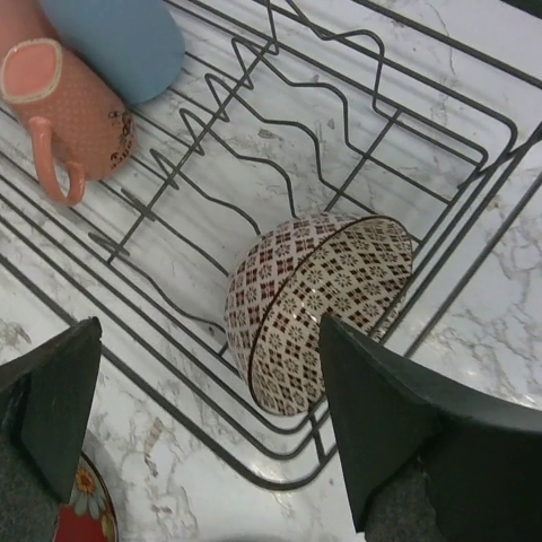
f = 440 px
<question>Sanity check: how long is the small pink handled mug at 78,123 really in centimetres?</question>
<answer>9.8</answer>
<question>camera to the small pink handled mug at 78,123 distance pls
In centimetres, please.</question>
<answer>28.5</answer>
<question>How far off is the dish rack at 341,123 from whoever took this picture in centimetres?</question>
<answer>32.6</answer>
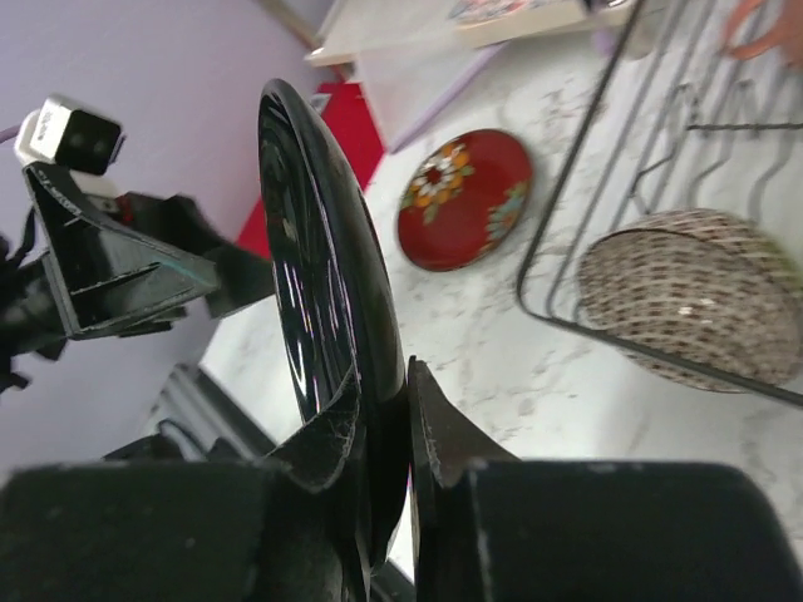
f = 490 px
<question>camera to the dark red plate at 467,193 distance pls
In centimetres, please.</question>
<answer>50.1</answer>
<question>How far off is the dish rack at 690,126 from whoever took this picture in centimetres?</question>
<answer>38.0</answer>
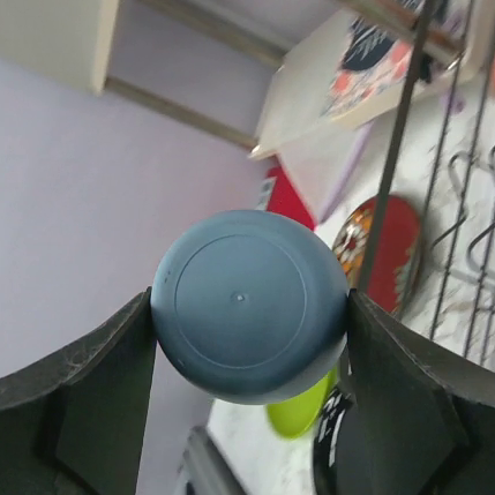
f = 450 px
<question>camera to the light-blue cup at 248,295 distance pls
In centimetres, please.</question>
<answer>12.6</answer>
